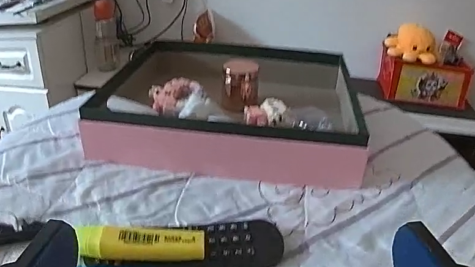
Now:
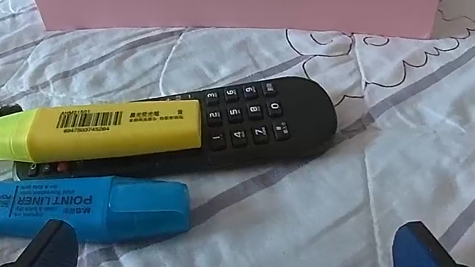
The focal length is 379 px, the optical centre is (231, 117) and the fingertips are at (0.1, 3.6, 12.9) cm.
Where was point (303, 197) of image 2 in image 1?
out of view
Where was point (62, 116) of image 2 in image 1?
[121, 232]
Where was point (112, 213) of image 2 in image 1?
out of view
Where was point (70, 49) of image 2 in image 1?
[108, 180]
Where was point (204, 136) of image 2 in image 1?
[206, 252]
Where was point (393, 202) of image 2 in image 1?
out of view
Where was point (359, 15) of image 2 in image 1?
[310, 174]
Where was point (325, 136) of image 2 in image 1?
[276, 256]
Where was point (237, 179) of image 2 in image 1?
out of view
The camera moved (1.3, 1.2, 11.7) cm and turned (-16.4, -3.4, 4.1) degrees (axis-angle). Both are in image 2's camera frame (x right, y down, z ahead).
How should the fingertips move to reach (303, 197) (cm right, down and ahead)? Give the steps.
Same point in image 1: out of view, so can't triangulate
Depth by eye ≈ 14.1 cm
Right of the camera ≈ 2.8 cm
Down from the camera ≈ 3.1 cm
From the fingertips = (right, down, depth) − fingertips = (2.8, 3.1, 14.1) − (0.1, 3.6, 12.9) = (2.7, -0.5, 1.2) cm
Would closing now pinch that exact spot? maybe
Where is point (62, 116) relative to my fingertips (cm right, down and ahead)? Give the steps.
Same point in image 1: (121, 232)
Lens distortion: large, but it has little effect on this depth
Corrected for the turn = (121, 232) rotated by (16.4, 3.4, -4.1) degrees = (154, 126)
Disparity in x = 154 − 62 = 92 px
Pixels from centre = 154 − 231 = -77 px
Depth = (focal length × move right − pixels from centre × move ahead) ÷ disparity = (379 × 1.3 − (-77) × 11.7) ÷ 92 = (492.7 − (-900.9)) ÷ 92 = 1393.6 ÷ 92 = 15.1 cm
Right of the camera ≈ -7.3 cm
Down from the camera ≈ -0.1 cm
From the fingertips = (right, down, depth) − fingertips = (-7.3, -0.1, 15.1) − (0.1, 3.6, 12.9) = (-7.4, -3.7, 2.2) cm
Would closing now pinch that exact spot? no
